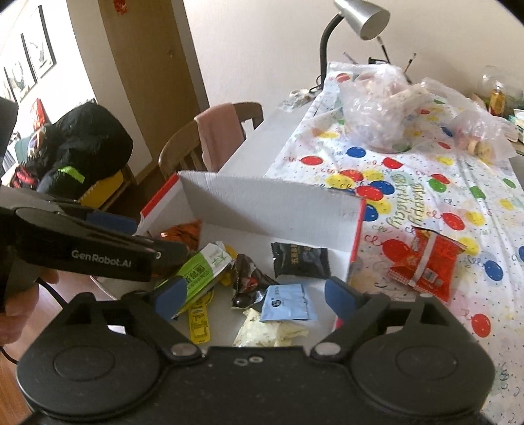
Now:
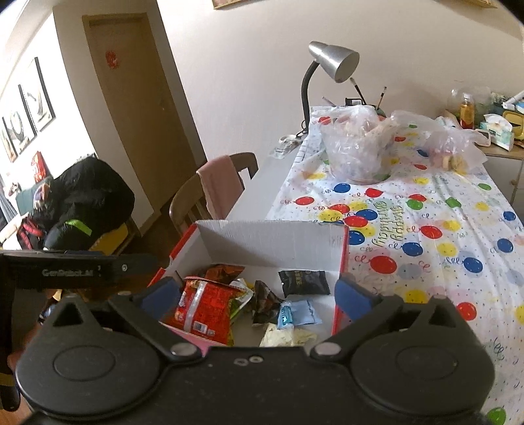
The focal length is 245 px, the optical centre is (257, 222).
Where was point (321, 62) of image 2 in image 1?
[346, 16]
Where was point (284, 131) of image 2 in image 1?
[296, 86]
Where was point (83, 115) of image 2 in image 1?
[85, 60]
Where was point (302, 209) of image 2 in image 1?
[308, 169]
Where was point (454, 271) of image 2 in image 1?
[474, 273]
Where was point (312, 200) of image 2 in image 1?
[320, 161]
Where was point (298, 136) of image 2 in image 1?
[311, 91]
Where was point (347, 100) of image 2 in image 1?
[371, 60]
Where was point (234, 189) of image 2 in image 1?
[235, 141]
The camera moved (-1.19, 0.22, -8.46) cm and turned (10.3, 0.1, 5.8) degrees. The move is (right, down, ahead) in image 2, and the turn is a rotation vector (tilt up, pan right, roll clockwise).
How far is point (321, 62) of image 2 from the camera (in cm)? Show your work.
Match in image 1: (346, 16)
Lens distortion: too large to triangulate
Estimated depth ≈ 68.6 cm
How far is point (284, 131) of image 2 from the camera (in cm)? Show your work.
Match in image 1: (296, 86)
Lens distortion: too large to triangulate
Estimated depth ≈ 111.9 cm
